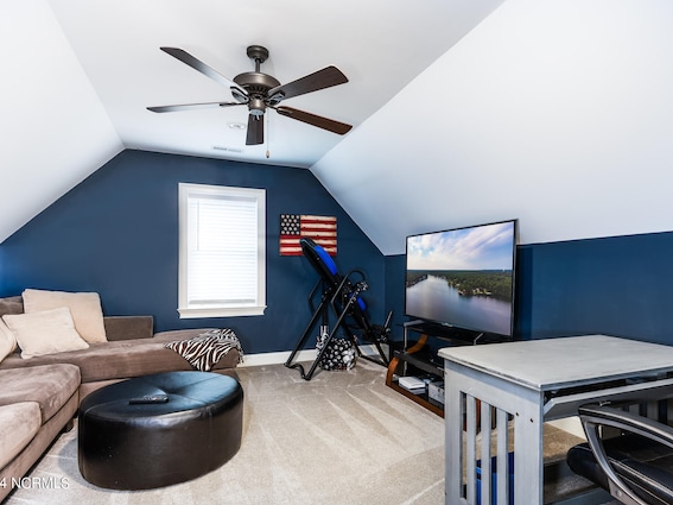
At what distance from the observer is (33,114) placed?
2.61 m

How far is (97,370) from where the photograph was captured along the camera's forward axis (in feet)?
10.0

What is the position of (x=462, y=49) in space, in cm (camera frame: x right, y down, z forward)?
(76, -123, 224)

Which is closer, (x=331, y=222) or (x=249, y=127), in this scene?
(x=249, y=127)

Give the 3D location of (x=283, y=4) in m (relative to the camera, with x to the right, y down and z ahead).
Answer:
(-0.28, -1.28, 1.93)

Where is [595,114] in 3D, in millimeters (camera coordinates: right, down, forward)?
(1408, -750, 2001)

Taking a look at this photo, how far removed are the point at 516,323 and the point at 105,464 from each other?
10.1ft

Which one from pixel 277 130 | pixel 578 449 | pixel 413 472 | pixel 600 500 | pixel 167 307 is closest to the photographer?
pixel 578 449

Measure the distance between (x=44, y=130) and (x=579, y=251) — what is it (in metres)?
4.08

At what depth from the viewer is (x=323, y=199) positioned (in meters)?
5.18

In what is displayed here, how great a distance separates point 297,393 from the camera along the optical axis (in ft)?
12.0

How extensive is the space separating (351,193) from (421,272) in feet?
4.85

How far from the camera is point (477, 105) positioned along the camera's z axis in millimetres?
2478

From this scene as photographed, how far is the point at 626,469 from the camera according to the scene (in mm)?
1320

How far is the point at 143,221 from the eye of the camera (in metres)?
4.40

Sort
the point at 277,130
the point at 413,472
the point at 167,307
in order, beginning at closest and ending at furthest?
the point at 413,472, the point at 277,130, the point at 167,307

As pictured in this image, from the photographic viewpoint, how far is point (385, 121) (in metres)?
3.26

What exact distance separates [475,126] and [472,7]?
85 cm

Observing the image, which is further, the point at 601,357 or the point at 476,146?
the point at 476,146

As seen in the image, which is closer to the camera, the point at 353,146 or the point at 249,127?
the point at 249,127

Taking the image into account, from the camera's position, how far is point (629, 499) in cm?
122

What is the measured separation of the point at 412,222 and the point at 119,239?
337 cm

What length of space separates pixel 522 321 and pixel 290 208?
3120 mm
